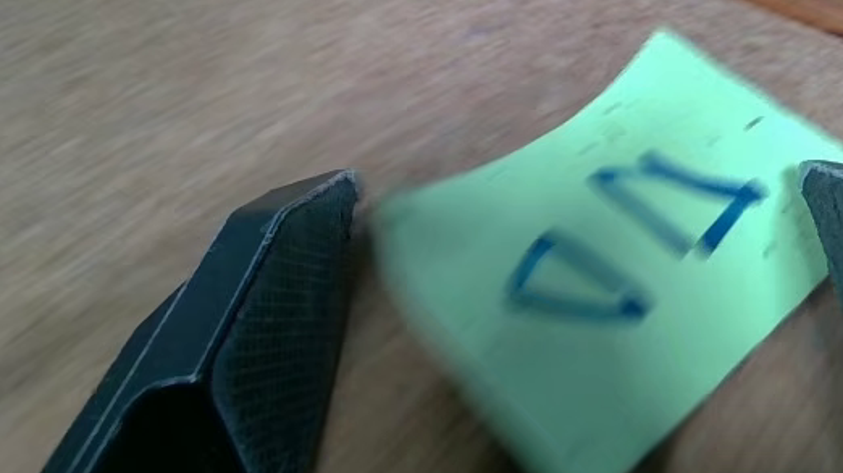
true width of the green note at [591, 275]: 5.0 cm
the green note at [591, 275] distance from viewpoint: 10.0 cm
